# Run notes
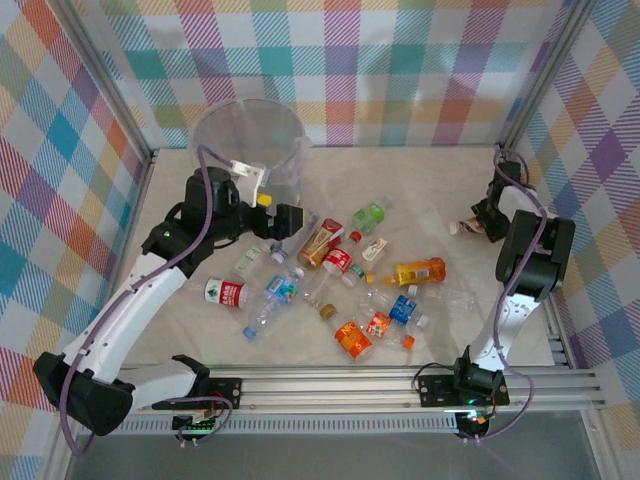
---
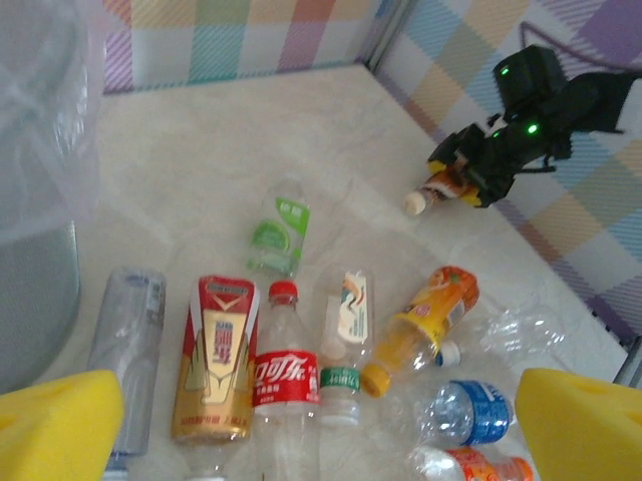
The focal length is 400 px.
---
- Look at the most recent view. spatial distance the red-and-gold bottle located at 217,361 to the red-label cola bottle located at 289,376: 6 cm.
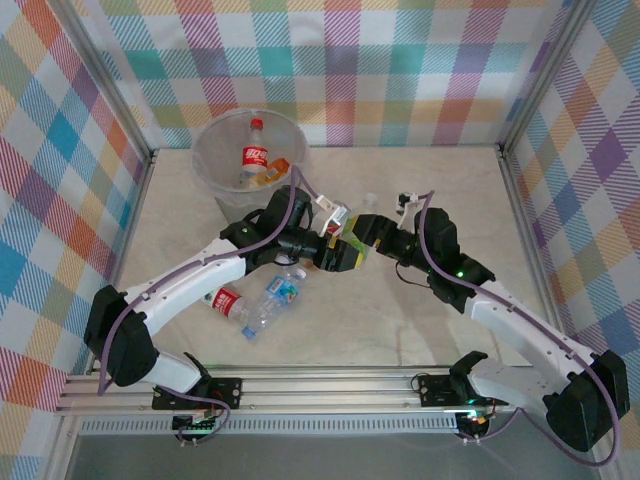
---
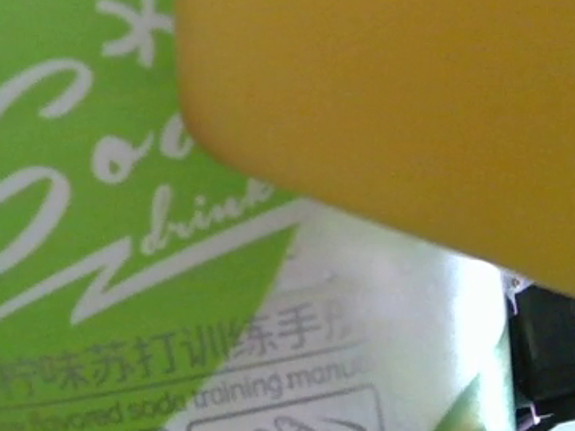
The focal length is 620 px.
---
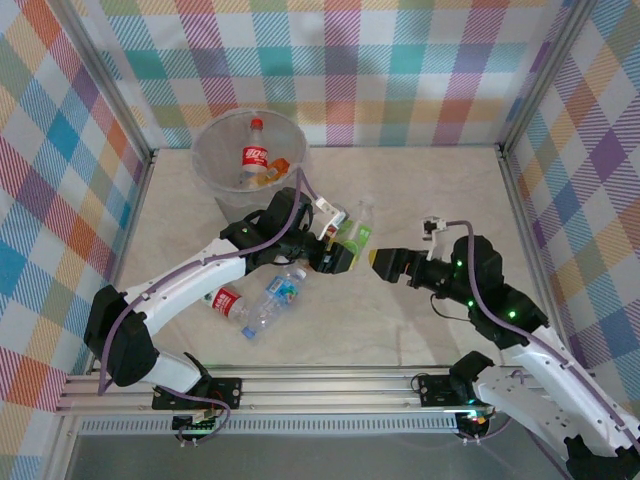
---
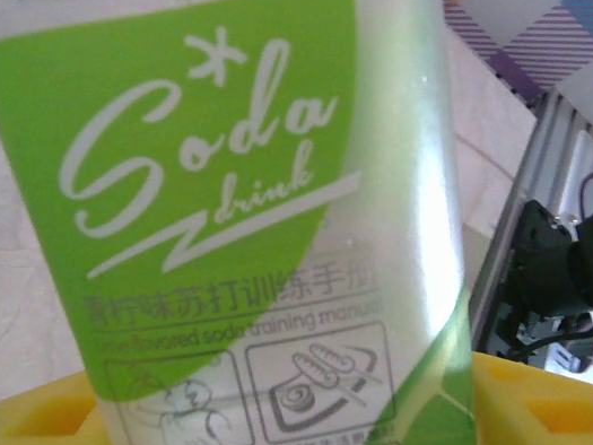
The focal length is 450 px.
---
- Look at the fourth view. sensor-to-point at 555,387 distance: 36 cm.
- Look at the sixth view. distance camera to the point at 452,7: 58 cm.
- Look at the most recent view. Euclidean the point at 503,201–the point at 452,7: 30 cm.
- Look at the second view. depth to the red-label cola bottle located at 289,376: 34 cm.
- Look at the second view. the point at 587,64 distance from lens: 60 cm.
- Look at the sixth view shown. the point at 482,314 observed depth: 40 cm.
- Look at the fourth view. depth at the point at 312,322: 5 cm.
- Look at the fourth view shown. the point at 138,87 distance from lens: 5 cm.
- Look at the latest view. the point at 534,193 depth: 49 cm.
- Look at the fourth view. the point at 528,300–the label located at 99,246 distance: 38 cm.
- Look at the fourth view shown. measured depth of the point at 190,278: 5 cm.
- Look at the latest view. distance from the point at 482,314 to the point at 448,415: 37 cm.
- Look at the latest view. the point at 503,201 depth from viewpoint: 47 cm.
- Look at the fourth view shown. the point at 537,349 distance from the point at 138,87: 38 cm.
